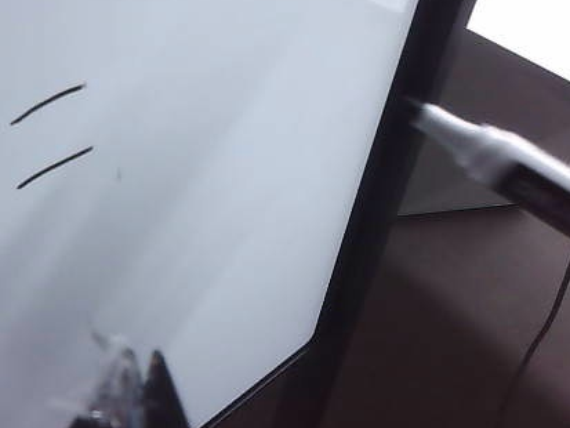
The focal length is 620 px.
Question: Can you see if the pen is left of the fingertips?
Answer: Nope.

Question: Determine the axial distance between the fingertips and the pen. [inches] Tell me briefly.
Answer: Estimated 2.6 in.

